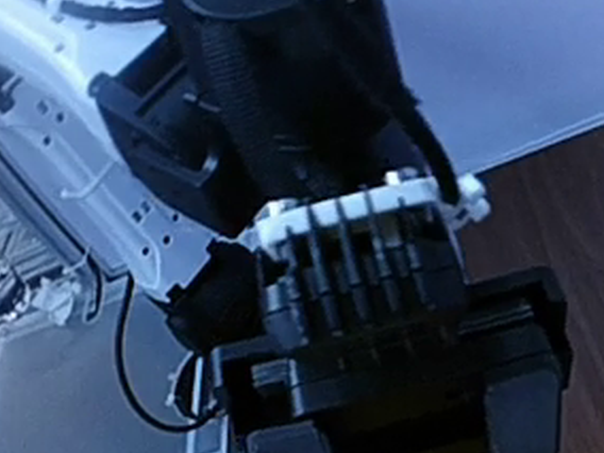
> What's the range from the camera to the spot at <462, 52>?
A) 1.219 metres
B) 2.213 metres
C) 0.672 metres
C
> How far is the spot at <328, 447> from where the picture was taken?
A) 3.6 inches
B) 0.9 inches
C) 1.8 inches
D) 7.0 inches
D
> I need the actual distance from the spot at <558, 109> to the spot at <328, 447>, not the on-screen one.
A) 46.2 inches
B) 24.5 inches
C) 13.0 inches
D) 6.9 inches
B
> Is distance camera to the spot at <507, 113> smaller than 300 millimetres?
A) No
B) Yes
A
